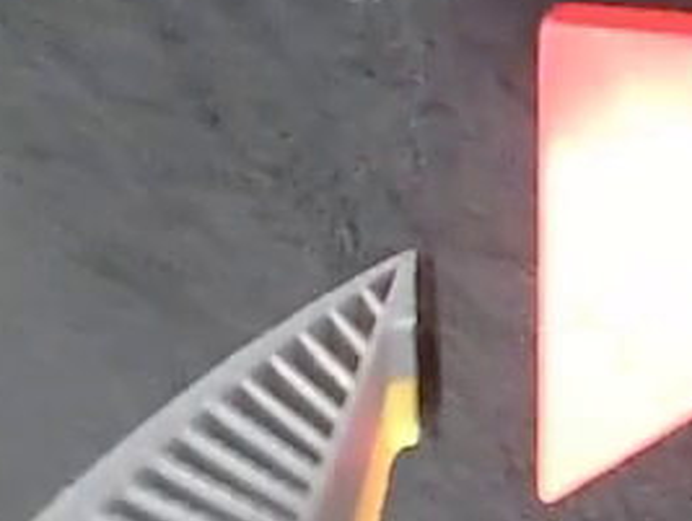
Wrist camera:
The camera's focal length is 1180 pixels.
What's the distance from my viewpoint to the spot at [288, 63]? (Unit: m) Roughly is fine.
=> 0.16 m.
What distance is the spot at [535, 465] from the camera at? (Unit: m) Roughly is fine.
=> 0.17 m.
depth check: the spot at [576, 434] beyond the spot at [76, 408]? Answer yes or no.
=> No.
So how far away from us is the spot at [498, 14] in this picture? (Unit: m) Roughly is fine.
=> 0.14 m.
